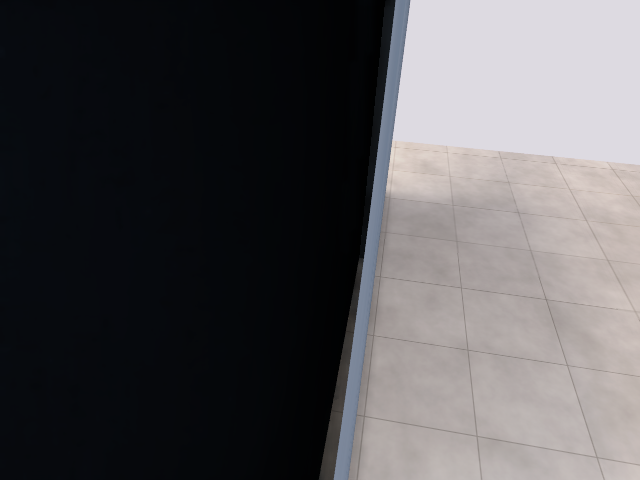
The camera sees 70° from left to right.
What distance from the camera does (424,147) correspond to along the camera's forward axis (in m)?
2.715

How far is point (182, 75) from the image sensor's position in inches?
5.95

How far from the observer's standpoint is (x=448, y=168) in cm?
250.0

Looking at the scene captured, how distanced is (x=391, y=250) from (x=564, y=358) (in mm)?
722

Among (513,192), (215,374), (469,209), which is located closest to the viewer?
(215,374)

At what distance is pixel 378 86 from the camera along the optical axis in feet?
4.711

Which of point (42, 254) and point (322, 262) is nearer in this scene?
point (42, 254)

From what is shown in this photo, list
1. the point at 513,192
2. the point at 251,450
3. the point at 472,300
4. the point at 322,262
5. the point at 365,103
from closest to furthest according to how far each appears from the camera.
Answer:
the point at 251,450 → the point at 322,262 → the point at 365,103 → the point at 472,300 → the point at 513,192

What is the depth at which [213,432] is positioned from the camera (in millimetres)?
234

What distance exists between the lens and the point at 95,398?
0.411 ft

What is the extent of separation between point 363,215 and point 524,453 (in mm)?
908

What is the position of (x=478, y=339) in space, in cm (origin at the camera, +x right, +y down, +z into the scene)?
(51.5, 32.4, 149.7)

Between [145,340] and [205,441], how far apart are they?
0.098 m

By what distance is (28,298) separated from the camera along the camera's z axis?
96mm

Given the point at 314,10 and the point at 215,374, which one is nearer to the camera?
the point at 215,374

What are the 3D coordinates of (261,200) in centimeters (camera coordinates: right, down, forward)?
(-3.4, -2.3, 26.8)

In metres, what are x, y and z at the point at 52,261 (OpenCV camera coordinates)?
(-0.059, 0.005, 0.102)

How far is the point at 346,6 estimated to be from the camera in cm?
52.1

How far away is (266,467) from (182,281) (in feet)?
0.939

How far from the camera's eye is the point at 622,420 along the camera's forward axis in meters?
1.270

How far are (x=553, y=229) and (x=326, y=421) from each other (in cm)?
145.8

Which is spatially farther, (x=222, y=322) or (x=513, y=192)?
(x=513, y=192)

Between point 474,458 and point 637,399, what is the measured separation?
1.821 ft
